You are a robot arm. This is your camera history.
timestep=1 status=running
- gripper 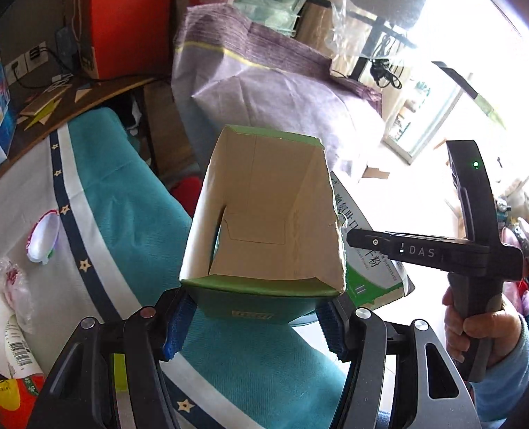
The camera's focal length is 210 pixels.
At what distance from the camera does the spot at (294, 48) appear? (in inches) 18.5 inches
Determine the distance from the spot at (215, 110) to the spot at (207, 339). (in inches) 16.2 inches
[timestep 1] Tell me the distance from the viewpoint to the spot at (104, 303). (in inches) 6.2 inches
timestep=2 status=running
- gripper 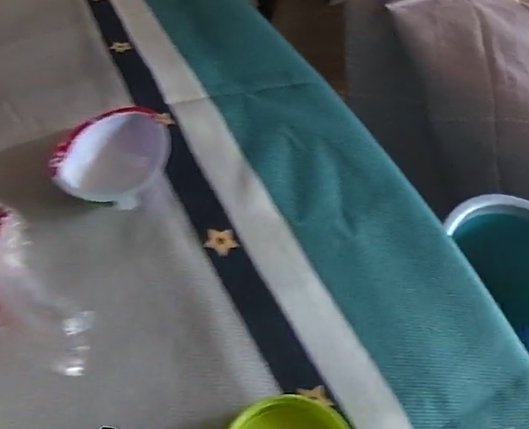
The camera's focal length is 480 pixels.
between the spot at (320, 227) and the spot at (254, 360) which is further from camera the spot at (320, 227)
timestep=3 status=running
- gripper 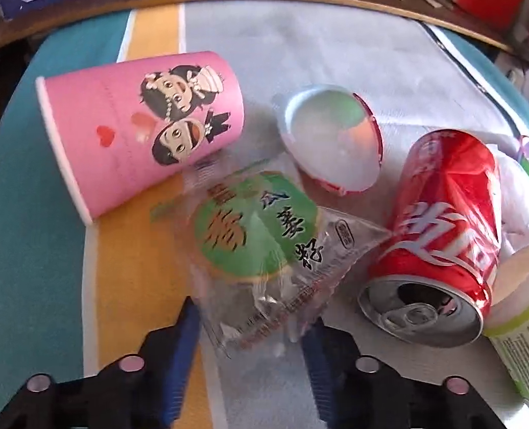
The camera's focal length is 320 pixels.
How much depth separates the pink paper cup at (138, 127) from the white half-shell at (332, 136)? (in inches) 2.3 inches
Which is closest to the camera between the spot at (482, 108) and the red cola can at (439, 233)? the red cola can at (439, 233)
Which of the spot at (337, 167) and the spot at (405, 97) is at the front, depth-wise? the spot at (337, 167)
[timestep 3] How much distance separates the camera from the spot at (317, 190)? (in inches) 6.6 inches
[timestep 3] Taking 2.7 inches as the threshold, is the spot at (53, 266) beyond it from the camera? yes
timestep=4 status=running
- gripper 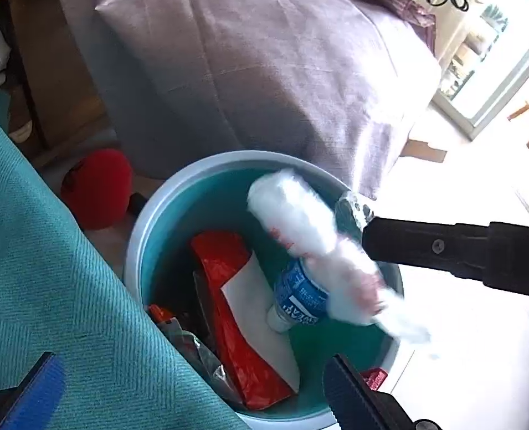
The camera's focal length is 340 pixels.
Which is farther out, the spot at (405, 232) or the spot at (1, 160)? the spot at (1, 160)
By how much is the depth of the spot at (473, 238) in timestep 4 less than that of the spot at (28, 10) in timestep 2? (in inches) 8.9 inches
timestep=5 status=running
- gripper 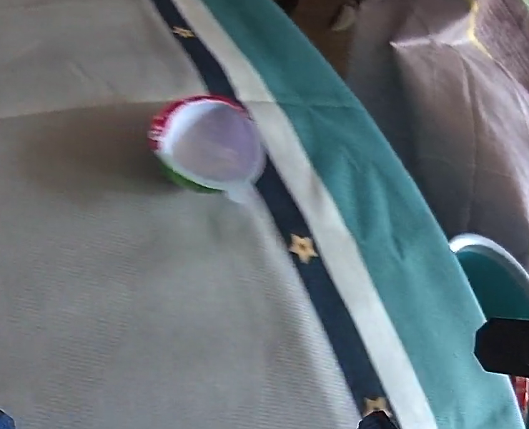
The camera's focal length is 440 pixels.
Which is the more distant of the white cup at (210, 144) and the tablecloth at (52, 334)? the white cup
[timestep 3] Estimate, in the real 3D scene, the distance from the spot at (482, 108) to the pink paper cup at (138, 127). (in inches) 12.6 inches
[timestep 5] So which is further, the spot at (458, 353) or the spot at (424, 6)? the spot at (424, 6)
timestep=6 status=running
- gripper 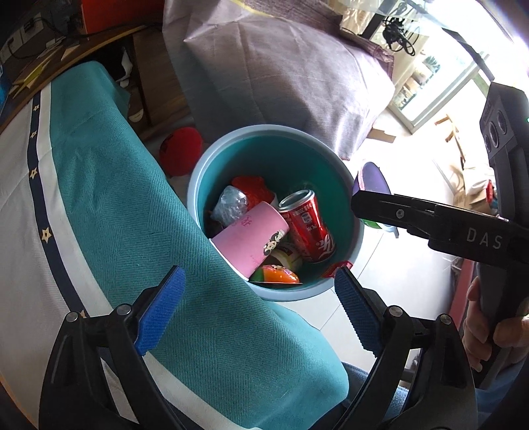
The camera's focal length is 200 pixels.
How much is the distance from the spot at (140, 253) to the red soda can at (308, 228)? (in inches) 7.7 inches
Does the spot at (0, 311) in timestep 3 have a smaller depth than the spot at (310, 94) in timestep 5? yes
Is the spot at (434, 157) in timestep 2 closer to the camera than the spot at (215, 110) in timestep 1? no
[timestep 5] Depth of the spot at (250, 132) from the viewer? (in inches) 9.3 inches
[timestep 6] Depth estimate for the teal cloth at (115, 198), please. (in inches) 5.7 inches
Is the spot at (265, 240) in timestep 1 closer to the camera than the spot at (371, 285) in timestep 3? no
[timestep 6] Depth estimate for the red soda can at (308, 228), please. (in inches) 10.0 inches
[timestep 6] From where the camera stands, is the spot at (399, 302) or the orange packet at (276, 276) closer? the orange packet at (276, 276)
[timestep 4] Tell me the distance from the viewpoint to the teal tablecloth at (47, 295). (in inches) 5.7 inches
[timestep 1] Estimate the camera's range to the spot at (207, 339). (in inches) 6.7 inches
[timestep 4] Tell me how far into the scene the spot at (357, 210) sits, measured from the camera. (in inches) 10.8 inches
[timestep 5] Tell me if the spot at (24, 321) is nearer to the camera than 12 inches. yes
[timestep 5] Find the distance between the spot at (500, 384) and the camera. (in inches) 9.9 inches
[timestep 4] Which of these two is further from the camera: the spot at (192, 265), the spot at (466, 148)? the spot at (466, 148)
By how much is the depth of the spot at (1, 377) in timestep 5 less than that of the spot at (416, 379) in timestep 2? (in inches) 3.1 inches
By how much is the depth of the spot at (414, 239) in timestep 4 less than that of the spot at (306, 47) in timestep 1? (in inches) 13.4 inches
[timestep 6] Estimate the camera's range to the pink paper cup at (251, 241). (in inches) 9.2 inches
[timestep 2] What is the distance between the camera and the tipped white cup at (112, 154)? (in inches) 9.9 inches
